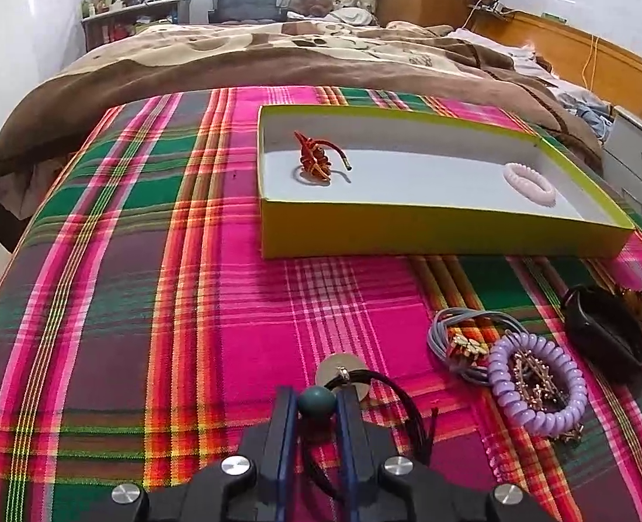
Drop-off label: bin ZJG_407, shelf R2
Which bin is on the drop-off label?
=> ZJG_407
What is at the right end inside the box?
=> It is a pale pink coiled hair tie.
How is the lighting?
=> Bright and fairly even
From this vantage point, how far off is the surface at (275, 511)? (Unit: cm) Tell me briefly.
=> About 5.9 cm from the camera.
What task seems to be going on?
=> Sorting hair ties and cords into a box
